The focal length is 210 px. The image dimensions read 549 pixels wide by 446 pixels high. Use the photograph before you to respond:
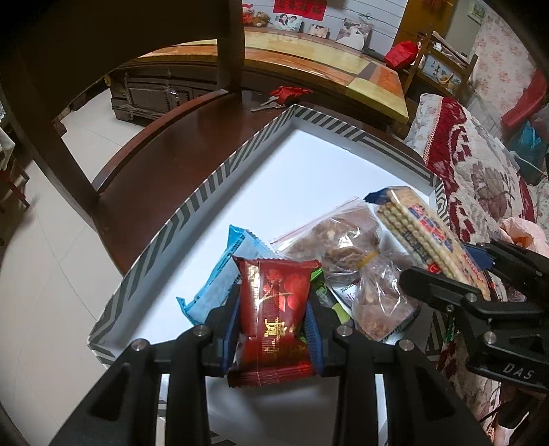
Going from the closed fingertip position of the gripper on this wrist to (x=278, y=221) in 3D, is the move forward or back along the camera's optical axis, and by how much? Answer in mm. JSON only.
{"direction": "forward", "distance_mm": 54}

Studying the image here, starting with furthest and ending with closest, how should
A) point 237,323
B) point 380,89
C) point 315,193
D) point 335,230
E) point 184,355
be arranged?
point 380,89 > point 315,193 > point 335,230 > point 237,323 > point 184,355

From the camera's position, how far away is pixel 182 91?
2.000 ft

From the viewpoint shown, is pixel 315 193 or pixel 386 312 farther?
pixel 315 193

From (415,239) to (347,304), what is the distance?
5.9cm

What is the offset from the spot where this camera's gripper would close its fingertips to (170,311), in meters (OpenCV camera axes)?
(-0.075, 0.021, 0.005)

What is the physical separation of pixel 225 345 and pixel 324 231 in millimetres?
101

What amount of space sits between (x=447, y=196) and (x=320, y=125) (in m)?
0.259

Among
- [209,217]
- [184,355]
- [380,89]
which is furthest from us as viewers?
[380,89]

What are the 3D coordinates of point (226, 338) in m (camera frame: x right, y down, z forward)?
(-0.018, 0.040, 0.076)

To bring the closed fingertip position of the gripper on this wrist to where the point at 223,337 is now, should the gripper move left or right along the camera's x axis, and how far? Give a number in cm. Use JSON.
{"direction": "left", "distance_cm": 1.9}

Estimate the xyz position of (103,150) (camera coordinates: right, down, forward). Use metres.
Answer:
(-0.917, -0.470, 0.800)

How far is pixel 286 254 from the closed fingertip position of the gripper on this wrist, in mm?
40

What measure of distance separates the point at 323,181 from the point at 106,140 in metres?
1.281

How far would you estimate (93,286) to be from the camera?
520mm

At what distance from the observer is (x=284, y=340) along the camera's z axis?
89 millimetres

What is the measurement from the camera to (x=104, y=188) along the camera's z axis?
18.9 cm

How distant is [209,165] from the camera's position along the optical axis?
0.717 feet

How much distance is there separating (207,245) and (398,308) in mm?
148

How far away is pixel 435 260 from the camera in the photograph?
0.088m

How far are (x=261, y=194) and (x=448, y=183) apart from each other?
0.369m

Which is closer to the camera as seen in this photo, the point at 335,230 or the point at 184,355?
the point at 184,355

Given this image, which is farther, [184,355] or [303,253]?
[303,253]

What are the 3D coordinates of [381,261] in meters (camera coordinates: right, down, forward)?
(0.074, 0.017, 0.128)

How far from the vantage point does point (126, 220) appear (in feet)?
0.573

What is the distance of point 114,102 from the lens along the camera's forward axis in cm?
80.1

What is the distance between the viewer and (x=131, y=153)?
0.219 m
